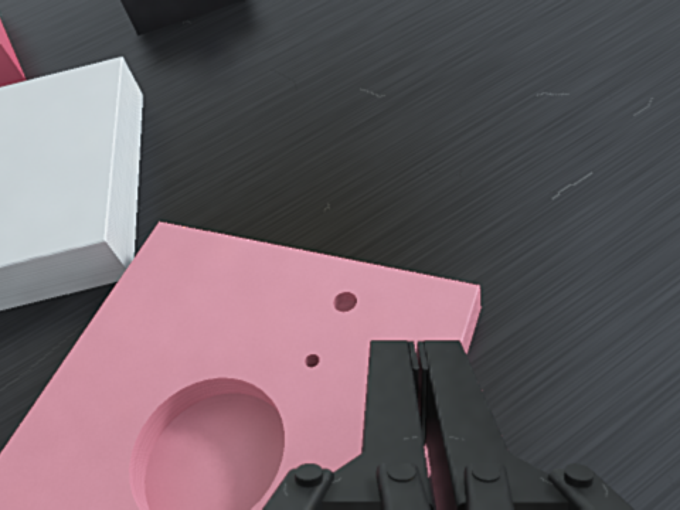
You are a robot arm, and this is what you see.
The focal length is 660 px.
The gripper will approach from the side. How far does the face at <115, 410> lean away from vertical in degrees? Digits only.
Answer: 90
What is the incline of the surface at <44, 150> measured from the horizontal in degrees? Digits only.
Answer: 0
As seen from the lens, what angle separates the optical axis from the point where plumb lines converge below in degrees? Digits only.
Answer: 40
